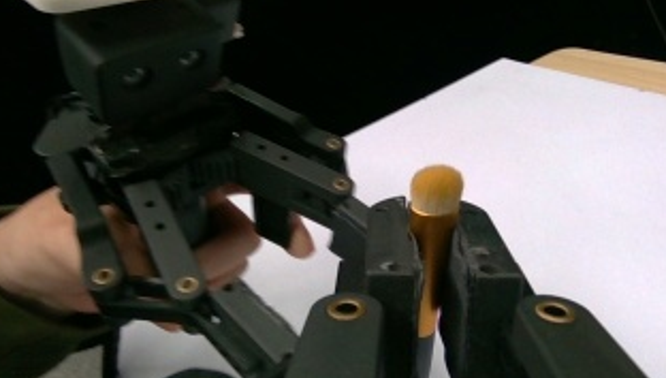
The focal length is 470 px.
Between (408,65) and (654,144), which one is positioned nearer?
(654,144)

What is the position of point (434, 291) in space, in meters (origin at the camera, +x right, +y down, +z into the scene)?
(0.020, 0.020, 0.088)

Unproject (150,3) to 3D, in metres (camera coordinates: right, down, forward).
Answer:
(-0.061, -0.063, 0.164)

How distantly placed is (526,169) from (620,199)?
0.081m

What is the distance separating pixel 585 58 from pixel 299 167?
20.43 inches

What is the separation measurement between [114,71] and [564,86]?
0.444 metres

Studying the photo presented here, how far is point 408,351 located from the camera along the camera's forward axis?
0.073 meters

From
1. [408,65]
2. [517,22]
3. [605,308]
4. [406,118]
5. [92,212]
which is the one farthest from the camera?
[517,22]

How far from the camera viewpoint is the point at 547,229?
0.306 m

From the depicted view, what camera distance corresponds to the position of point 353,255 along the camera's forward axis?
16.2cm

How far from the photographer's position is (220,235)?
0.206 meters

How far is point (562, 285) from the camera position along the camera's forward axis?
263 millimetres

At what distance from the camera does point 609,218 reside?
292 mm

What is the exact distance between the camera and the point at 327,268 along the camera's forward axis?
360 mm

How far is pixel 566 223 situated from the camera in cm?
30.3

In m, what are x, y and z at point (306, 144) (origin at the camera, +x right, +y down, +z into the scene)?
(-0.010, -0.017, 0.184)

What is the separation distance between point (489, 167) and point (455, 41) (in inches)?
28.62

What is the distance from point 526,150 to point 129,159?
1.084ft

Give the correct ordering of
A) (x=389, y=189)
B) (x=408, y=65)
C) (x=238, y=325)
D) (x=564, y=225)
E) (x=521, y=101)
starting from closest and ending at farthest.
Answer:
1. (x=238, y=325)
2. (x=564, y=225)
3. (x=389, y=189)
4. (x=521, y=101)
5. (x=408, y=65)

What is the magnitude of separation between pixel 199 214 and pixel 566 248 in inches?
8.88

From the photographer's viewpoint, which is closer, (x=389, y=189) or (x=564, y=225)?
(x=564, y=225)

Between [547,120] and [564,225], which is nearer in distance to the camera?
[564,225]

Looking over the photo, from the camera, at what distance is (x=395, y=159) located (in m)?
0.461
